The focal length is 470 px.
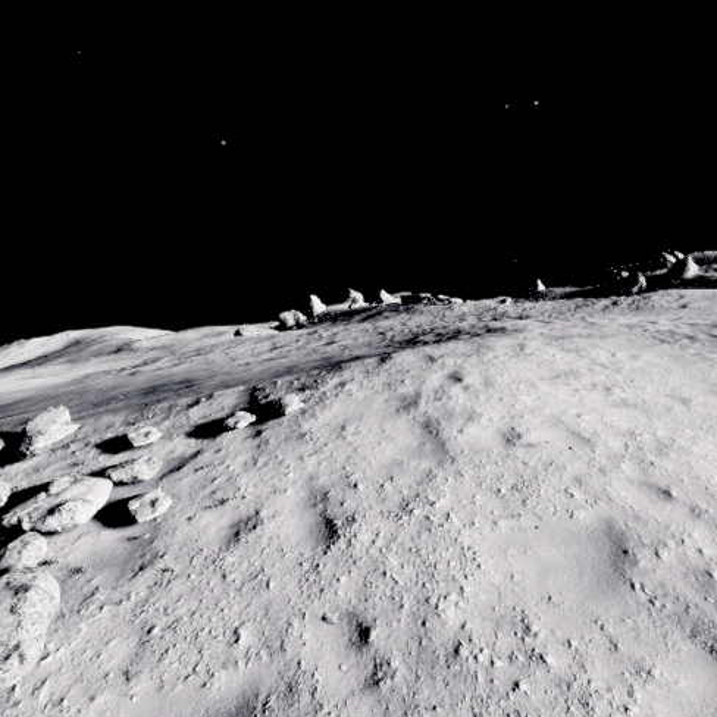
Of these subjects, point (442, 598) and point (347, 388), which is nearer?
point (442, 598)

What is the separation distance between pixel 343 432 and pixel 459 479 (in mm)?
2190

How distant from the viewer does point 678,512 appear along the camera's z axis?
5.45 metres

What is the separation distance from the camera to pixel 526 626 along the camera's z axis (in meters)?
4.17

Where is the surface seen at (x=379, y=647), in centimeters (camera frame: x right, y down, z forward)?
(19, 249, 411)

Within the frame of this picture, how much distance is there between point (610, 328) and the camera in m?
18.3

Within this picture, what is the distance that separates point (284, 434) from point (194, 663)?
3978mm

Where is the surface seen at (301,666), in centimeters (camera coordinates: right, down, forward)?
(-47, 258, 401)

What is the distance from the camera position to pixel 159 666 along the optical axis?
163 inches

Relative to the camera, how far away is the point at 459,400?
8625 mm

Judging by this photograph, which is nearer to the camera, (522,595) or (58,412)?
(522,595)

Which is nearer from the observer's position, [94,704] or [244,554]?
[94,704]

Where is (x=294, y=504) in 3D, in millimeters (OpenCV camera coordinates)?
(-809, 1869, 6060)

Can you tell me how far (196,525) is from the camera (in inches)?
230

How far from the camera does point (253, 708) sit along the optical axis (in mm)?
3725

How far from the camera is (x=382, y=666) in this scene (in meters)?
3.95

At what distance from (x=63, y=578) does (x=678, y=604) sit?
20.2ft

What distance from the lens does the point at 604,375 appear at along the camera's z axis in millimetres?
10364

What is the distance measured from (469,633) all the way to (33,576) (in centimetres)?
432

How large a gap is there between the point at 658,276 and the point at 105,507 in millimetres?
77519

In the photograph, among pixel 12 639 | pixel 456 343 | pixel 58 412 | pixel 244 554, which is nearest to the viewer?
pixel 12 639

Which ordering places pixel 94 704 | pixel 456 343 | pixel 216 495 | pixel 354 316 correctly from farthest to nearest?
pixel 354 316, pixel 456 343, pixel 216 495, pixel 94 704

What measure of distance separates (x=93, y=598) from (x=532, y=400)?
7081 millimetres
